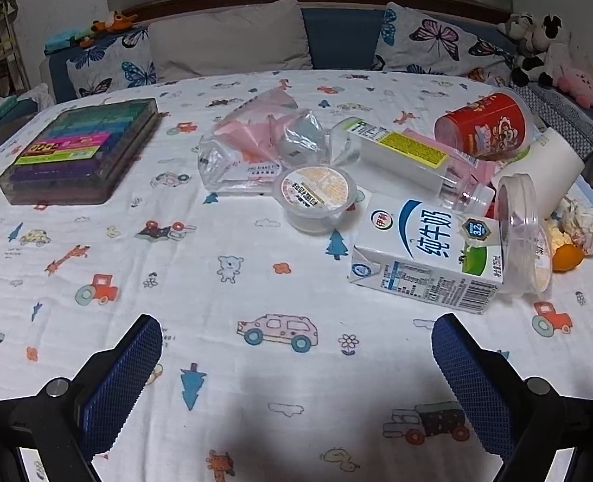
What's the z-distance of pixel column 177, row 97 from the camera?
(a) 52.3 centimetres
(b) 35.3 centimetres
(a) 52.3 centimetres
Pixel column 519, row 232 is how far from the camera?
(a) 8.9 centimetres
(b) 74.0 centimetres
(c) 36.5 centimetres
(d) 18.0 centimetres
(d) 18.0 centimetres
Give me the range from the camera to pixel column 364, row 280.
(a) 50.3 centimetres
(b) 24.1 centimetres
(b) 24.1 centimetres
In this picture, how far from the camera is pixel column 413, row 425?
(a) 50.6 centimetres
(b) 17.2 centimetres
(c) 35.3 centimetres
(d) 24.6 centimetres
(b) 17.2 centimetres
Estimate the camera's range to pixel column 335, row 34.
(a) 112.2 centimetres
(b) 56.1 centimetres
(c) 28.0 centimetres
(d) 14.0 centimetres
(a) 112.2 centimetres
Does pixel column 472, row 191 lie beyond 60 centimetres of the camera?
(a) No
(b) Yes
(a) No
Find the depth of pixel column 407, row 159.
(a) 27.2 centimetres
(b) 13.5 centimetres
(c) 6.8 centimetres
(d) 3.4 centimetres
(a) 27.2 centimetres
